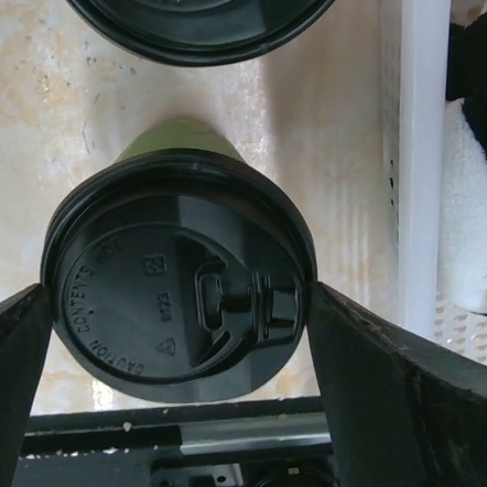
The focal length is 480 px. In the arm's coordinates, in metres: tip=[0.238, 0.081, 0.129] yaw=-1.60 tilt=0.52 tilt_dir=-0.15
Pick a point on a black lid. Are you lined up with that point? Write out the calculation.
Black lid: at (179, 266)
Spot straight below the gripper: (178, 291)
Offset right in the picture ≈ -0.001 m
Offset up in the picture ≈ 0.015 m
Picture right, in the arm's axes = (cos(yaw), sin(yaw)) = (cos(-1.60), sin(-1.60)) = (-0.029, -1.000)
Picture up, in the arm's axes = (-sin(yaw), cos(yaw)) = (1.000, -0.029)
Move = offset right × picture right + offset up × picture up = -0.001 × (-0.029, -1.000) + 0.015 × (1.000, -0.029) = (0.015, 0.001) m
Target = tip + move = (0.238, 0.081) + (0.015, 0.001) = (0.253, 0.082) m
Distance to move = √(0.015² + 0.001²) = 0.015 m
Lined up (within 0.02 m)? 0.015 < 0.02, so yes
